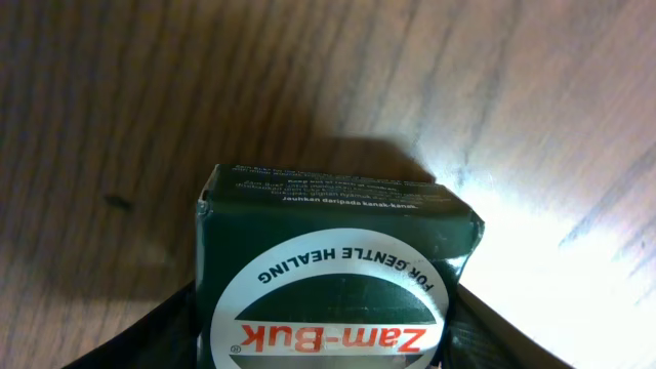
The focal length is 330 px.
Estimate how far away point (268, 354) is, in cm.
7.4
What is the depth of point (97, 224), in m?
0.09
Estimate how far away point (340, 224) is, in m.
0.07
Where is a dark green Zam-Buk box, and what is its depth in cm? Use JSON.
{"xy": [333, 252], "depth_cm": 6.8}
